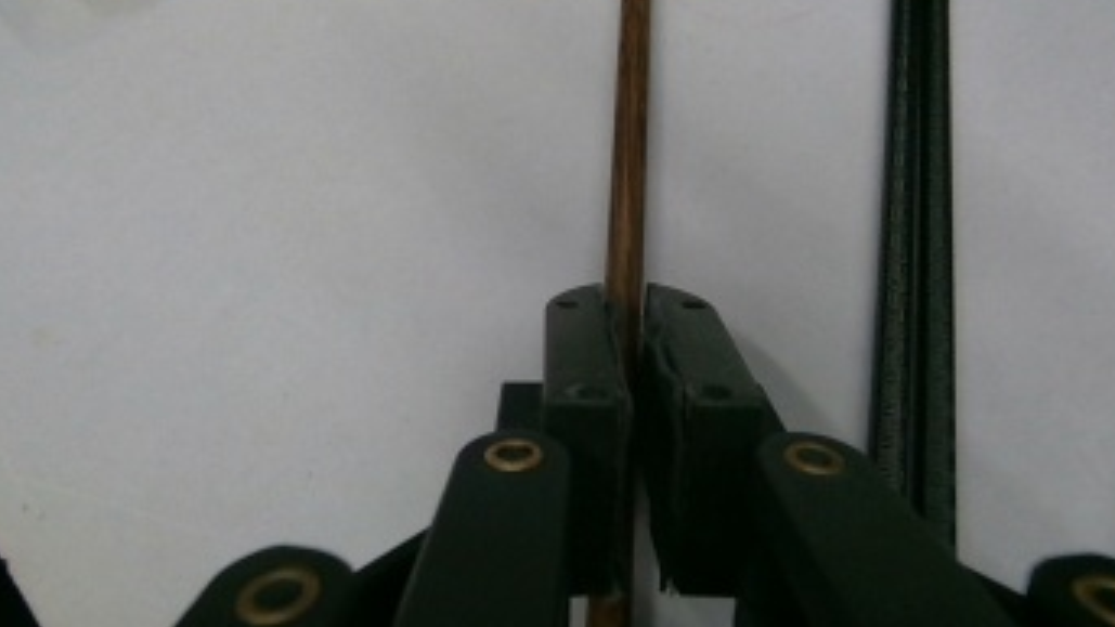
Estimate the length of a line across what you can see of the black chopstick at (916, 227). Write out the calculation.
Real size ≈ 1.0 cm
Edges: (882, 227), (950, 227)
Size in the image = 950 − 882 = 68 px
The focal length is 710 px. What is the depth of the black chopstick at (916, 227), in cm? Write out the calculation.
Distance from the camera = focal length × real size / size in the image = 710 × 1.0 / 68 = 10.4 cm
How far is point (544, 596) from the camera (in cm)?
5.0
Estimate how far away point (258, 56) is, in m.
0.137
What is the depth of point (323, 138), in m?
0.130
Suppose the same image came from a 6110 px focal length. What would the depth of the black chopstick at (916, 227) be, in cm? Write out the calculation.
Distance from the camera = focal length × real size / size in the image = 6110 × 1.0 / 68 = 89.9 cm
